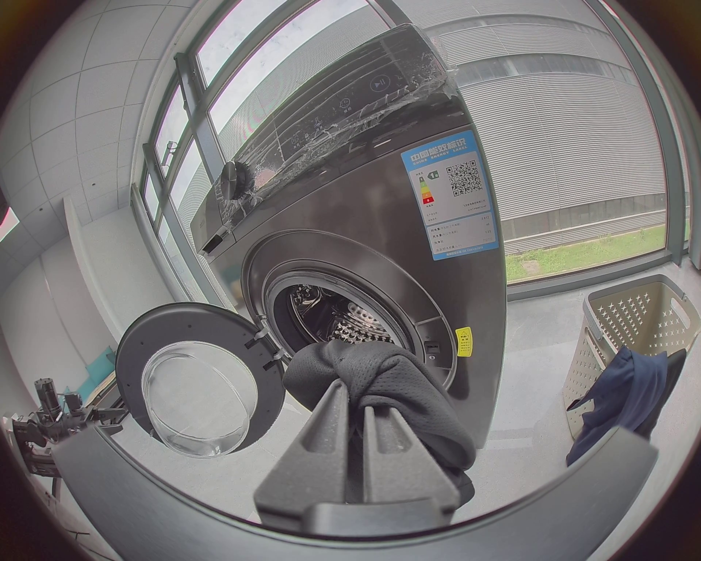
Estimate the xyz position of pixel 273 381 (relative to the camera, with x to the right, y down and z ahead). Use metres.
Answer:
(-0.205, 0.270, 0.444)

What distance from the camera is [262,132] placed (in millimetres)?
192

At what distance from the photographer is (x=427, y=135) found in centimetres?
13.3

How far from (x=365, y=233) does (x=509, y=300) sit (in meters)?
1.017

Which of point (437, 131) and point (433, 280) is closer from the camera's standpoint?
point (437, 131)

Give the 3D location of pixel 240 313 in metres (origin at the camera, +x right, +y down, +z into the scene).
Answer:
(-0.306, 0.092, 0.476)

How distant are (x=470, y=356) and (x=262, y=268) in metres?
0.371

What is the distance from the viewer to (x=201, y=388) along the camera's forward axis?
0.338 meters

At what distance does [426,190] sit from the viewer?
15.8 centimetres

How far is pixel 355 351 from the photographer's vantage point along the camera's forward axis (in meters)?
0.091

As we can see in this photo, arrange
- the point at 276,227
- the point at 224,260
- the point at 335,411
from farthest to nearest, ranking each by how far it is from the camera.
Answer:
the point at 224,260 → the point at 276,227 → the point at 335,411

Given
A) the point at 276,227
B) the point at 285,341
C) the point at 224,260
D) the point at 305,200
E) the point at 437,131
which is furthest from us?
the point at 285,341

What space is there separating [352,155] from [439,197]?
93mm

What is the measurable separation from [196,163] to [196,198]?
37.7 cm

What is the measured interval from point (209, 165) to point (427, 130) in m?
1.661

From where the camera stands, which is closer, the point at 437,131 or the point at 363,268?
the point at 437,131

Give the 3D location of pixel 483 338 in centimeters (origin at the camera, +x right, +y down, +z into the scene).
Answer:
(16.7, 7.3, 20.4)

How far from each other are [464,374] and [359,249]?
24.7 centimetres

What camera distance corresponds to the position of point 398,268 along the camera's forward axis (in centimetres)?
21.4

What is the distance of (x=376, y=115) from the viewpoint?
0.132m

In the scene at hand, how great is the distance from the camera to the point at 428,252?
7.36 inches

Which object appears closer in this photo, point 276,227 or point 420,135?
point 420,135

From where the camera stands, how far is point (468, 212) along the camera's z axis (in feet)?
0.495
